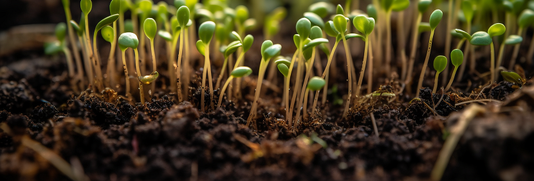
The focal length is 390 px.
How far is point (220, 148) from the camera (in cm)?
15.2
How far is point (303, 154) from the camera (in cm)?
14.2
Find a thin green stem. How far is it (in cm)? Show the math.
Pixel: (424, 65)
Edge pixels: (417, 96), (433, 29)
Apparent size = √((433 - 417)² + (96 - 29)²) = 69 px
Physical size ≈ 3.4 cm
Depth = focal length × physical size / apparent size = 390 × 3.4 / 69 = 19.2 cm
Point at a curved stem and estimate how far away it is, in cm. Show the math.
Pixel: (349, 80)
Edge pixels: (344, 36), (346, 116)
Apparent size = √((346 - 344)² + (116 - 36)²) = 80 px
Physical size ≈ 3.9 cm
Depth = focal length × physical size / apparent size = 390 × 3.9 / 80 = 19.0 cm
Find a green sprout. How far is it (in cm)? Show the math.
Pixel: (205, 51)
Edge pixels: (204, 111), (206, 21)
Apparent size = √((206 - 204)² + (111 - 21)²) = 90 px
Physical size ≈ 3.9 cm
Depth = focal length × physical size / apparent size = 390 × 3.9 / 90 = 16.9 cm
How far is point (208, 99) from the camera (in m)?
0.187
